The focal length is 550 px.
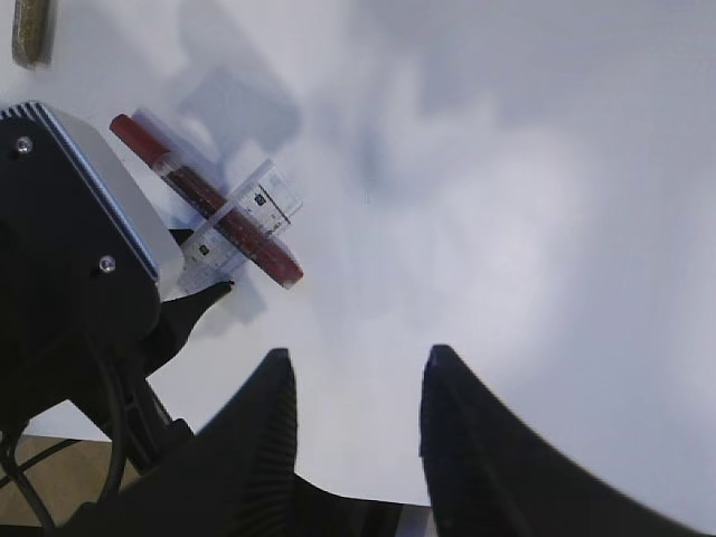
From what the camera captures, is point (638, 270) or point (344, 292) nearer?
point (638, 270)

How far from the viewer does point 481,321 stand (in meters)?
0.271

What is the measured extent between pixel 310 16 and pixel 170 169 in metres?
0.108

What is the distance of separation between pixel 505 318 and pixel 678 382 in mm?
80

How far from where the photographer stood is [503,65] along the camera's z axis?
23.6 centimetres

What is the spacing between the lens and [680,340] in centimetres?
24.5

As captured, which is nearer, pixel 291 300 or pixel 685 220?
pixel 685 220

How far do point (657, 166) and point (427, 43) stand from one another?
110 mm

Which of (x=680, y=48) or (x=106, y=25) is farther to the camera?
(x=106, y=25)

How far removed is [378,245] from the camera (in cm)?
27.7

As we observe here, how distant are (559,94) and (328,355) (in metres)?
0.176

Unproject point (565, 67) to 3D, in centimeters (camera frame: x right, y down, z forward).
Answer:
(8.5, -7.5, 22.9)

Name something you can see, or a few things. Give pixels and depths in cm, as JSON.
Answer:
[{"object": "ruler", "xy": [270, 205], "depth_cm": 28.1}]

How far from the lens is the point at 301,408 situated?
12.66 inches

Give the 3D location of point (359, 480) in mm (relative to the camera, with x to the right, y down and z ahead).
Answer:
(-1, 136, 322)

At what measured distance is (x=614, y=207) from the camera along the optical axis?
0.780 feet

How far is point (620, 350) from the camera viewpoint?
25.4cm

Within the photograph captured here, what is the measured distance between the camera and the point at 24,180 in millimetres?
158
